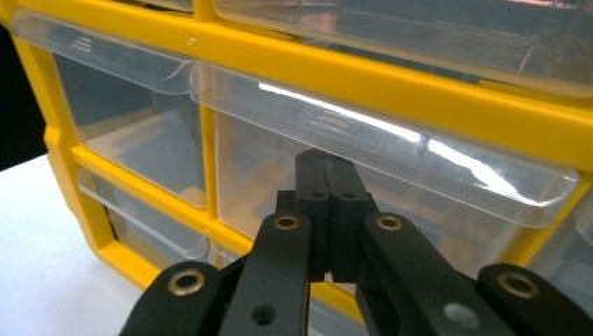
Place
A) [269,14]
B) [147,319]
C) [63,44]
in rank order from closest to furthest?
[147,319] → [269,14] → [63,44]

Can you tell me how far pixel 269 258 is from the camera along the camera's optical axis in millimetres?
62

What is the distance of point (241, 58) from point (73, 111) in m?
0.15

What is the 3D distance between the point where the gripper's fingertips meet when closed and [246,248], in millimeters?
60

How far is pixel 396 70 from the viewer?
0.269 ft

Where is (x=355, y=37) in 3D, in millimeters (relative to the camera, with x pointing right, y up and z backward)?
(17, 38, -87)

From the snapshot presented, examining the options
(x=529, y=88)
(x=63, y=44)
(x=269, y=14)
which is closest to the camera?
(x=529, y=88)

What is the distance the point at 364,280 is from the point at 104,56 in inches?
5.38

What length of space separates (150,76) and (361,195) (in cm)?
9.6

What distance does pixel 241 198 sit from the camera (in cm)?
13.7

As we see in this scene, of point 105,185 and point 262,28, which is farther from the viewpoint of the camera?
point 105,185

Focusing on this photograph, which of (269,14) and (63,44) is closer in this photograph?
(269,14)

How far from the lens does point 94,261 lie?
26.8 cm

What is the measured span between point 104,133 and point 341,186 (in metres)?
0.16

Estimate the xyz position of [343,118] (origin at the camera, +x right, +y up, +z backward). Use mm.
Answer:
(14, 15, -93)

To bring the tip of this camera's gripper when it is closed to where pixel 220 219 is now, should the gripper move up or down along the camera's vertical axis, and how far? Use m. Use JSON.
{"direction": "down", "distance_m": 0.020}

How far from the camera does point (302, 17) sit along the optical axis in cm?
9.2

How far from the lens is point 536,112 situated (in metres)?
0.07

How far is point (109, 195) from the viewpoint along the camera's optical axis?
199 mm

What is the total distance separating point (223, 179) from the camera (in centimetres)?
14.2

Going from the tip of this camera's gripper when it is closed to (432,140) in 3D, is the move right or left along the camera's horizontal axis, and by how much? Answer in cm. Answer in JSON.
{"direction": "right", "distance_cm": 2.9}

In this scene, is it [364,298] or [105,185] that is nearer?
[364,298]

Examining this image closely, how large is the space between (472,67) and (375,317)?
0.07 m

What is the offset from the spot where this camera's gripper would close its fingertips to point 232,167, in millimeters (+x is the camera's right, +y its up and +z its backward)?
(-37, 7, -24)

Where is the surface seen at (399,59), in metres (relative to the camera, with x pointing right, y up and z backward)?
(0.029, 0.031, -0.086)

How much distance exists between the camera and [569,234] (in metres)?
0.08

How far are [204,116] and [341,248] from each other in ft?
0.26
